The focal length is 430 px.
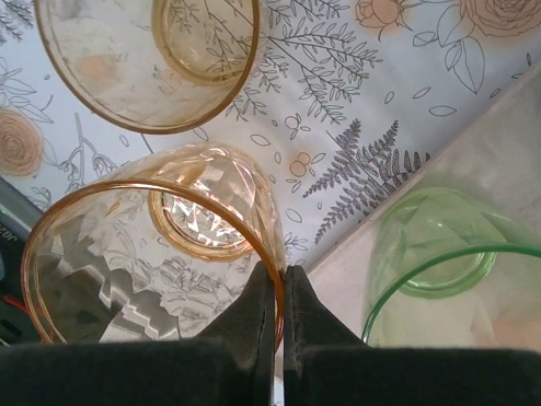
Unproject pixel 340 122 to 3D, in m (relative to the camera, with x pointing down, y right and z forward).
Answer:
(-0.041, 0.035, 0.216)

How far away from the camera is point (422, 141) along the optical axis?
0.698 feet

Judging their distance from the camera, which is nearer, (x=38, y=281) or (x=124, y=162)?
(x=38, y=281)

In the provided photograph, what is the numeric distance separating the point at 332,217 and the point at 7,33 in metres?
0.194

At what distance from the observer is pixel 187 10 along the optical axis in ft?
0.682

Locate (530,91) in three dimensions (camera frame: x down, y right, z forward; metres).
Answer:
(-0.051, 0.119, 0.192)

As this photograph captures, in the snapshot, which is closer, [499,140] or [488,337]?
[499,140]

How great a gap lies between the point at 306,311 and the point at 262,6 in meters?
0.158

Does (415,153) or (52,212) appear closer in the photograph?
(52,212)

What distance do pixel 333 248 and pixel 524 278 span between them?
4.11 inches

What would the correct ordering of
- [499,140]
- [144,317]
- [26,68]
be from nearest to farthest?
[144,317] → [499,140] → [26,68]

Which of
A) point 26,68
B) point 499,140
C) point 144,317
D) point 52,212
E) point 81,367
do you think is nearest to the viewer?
point 81,367

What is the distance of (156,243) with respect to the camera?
0.675ft

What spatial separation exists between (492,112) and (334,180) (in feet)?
0.267

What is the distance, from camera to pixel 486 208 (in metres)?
0.212

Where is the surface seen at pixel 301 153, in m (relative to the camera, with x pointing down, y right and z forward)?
(-0.026, 0.016, 0.225)

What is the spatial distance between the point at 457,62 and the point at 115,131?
0.177 meters

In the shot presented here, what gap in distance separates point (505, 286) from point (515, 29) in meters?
0.131

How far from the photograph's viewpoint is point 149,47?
212mm

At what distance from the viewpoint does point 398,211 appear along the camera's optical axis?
216 mm

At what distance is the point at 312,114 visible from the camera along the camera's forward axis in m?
0.217

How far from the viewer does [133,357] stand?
0.035 meters

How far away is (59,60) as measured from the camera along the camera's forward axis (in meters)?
0.148
